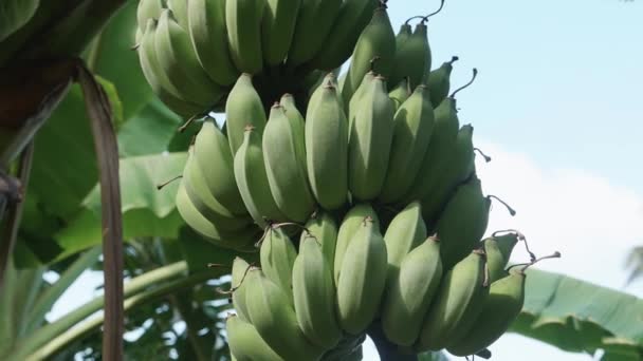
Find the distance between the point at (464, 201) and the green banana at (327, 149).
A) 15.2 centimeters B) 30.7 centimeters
A)
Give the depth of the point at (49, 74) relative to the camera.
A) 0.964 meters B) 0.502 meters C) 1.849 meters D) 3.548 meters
C)
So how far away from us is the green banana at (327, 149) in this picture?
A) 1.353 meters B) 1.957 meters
A)
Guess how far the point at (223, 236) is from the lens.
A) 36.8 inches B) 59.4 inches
B)
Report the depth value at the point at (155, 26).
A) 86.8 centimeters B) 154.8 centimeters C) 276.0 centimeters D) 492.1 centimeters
B)
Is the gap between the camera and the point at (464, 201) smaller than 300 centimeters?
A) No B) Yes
B)
